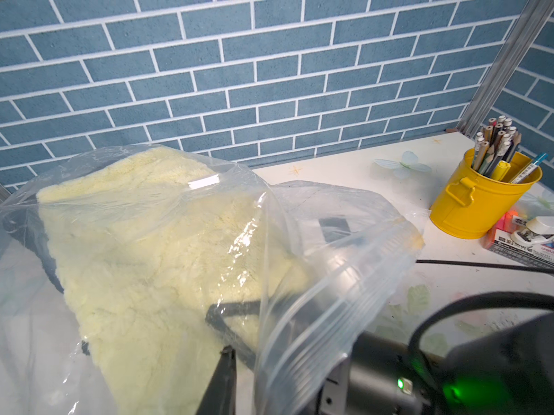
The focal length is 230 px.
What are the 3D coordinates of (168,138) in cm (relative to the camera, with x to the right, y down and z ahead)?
(-24.4, -14.2, 50.4)

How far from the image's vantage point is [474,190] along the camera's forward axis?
384 millimetres

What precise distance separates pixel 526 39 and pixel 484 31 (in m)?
0.095

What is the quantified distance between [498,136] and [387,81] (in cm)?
28.5

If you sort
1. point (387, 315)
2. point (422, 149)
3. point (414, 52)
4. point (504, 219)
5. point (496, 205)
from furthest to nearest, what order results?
1. point (422, 149)
2. point (414, 52)
3. point (504, 219)
4. point (496, 205)
5. point (387, 315)

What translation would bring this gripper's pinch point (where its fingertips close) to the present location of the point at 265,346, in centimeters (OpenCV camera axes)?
(0.4, 1.5, 3.3)

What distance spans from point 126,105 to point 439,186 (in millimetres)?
661

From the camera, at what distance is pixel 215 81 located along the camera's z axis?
18.16 inches

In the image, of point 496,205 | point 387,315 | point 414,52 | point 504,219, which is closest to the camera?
point 387,315

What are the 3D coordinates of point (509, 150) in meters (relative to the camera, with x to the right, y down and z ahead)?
(0.299, -0.068, 0.347)

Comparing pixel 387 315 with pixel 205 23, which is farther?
pixel 205 23

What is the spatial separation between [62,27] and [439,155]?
781 millimetres

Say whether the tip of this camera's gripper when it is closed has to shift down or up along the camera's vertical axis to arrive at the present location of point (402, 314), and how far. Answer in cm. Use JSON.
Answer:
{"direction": "down", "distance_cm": 8.7}

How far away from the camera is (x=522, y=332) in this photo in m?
0.115

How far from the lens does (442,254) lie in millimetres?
418

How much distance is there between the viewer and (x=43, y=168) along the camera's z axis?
46.5 centimetres

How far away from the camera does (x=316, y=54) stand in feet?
1.590

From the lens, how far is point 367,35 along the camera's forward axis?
49.1 centimetres

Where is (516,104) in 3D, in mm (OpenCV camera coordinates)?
(540, -217, 616)

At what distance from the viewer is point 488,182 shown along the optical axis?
0.368 metres

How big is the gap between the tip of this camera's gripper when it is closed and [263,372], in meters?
0.033

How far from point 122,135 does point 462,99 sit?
814mm

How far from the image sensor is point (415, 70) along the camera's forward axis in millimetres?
568

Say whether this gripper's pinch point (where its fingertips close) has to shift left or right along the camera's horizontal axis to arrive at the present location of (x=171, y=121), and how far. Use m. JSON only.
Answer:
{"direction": "left", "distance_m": 0.216}

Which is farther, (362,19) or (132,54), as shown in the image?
(362,19)

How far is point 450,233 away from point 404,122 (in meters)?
0.321
